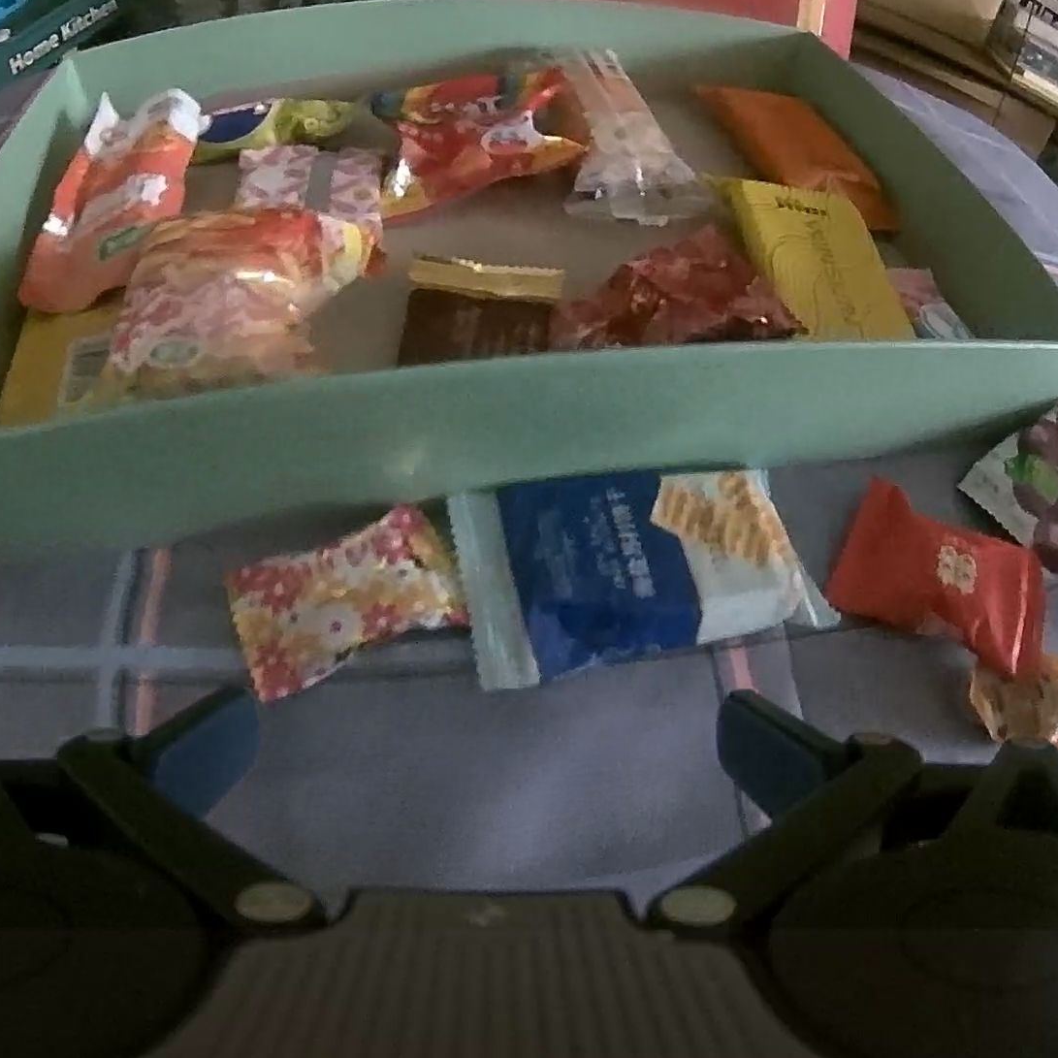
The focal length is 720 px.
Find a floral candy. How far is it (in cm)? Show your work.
Position in the image: (346, 611)
Opposite edges: (238, 642), (453, 558)
Size in the image = √((453 − 238)² + (642 − 558)²) = 231 px
Actual size ≈ 5.8 cm
Depth = focal length × actual size / size in the image = 720 × 5.8 / 231 = 18.1 cm
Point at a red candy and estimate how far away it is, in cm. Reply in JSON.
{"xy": [943, 577], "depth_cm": 17.4}
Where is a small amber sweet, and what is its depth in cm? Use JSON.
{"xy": [1025, 703], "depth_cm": 15.8}
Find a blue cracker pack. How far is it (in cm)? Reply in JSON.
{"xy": [623, 567], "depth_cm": 17.6}
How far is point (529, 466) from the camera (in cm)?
18.4
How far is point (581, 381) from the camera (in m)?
0.158
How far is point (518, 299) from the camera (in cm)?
21.9
